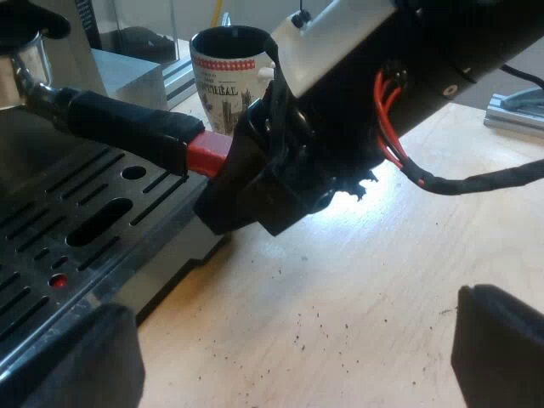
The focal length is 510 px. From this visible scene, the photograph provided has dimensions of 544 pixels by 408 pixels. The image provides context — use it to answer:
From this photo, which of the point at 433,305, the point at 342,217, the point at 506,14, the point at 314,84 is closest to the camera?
the point at 506,14

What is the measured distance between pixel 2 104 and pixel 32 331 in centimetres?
13.6

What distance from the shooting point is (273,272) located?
15.61 inches

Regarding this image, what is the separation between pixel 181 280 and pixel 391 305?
15.6 cm

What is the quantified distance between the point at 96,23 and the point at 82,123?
16.39 inches

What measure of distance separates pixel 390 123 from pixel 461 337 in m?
0.126

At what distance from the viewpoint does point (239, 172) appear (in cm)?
25.2

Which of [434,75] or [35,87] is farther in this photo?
[35,87]

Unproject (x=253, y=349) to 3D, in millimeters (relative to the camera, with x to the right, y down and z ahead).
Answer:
(-17, 88, 342)

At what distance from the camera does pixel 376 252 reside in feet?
1.361

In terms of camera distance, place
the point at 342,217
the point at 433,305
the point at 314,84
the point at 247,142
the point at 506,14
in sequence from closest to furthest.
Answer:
1. the point at 506,14
2. the point at 314,84
3. the point at 247,142
4. the point at 433,305
5. the point at 342,217

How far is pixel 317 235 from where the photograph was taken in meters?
0.430

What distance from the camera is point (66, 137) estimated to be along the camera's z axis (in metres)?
0.418

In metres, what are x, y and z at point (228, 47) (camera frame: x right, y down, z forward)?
(-0.051, -0.172, 0.523)

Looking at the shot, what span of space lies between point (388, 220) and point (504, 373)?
1.169 ft

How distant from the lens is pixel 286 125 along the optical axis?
0.753ft

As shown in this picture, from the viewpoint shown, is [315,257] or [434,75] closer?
[434,75]

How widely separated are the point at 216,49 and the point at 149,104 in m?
0.087

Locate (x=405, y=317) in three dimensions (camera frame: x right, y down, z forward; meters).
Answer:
(0.089, 0.071, 0.365)

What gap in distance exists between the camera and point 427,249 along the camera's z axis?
1.375ft

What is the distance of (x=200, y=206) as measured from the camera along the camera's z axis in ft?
0.902

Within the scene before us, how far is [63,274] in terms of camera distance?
1.044 ft

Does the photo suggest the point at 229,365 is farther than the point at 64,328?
Yes
